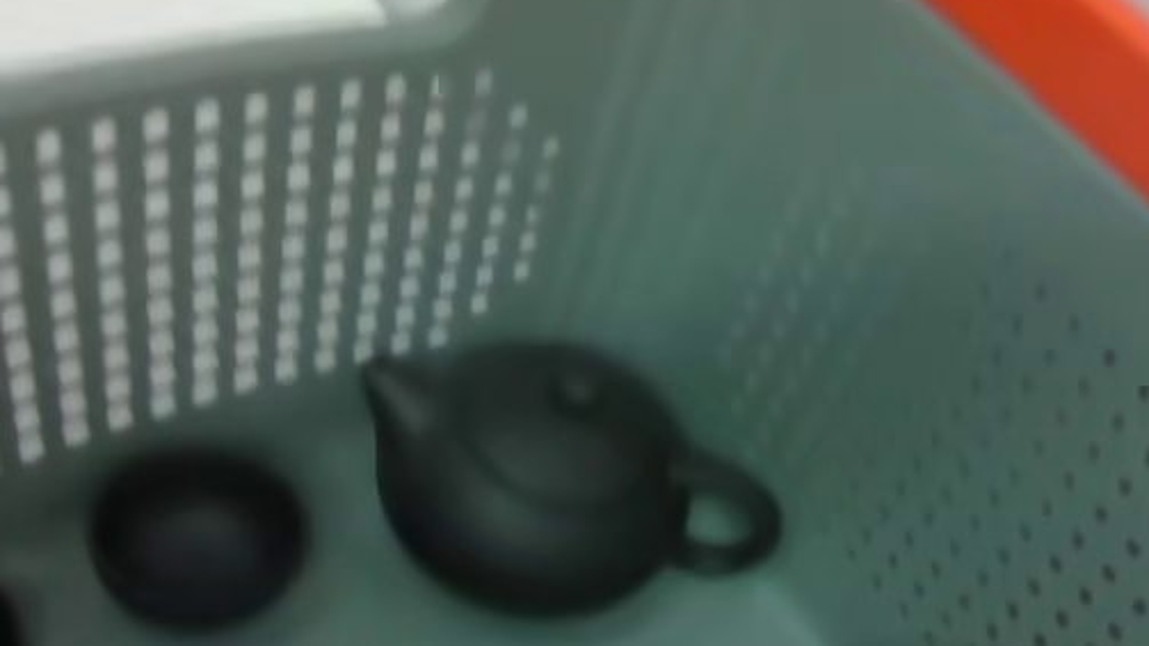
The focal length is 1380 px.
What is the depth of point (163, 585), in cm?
32.0
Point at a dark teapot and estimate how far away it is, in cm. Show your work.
Location: (540, 478)
Endpoints: (383, 497), (712, 457)
Size in the image = sqrt((712 - 383)^2 + (497 - 457)^2) = 331 px
True size ≈ 8.7 cm
Distance = focal length * true size / size in the image = 1380 * 8.7 / 331 = 36.3 cm
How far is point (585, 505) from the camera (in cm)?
33.6
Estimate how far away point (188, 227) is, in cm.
28.5
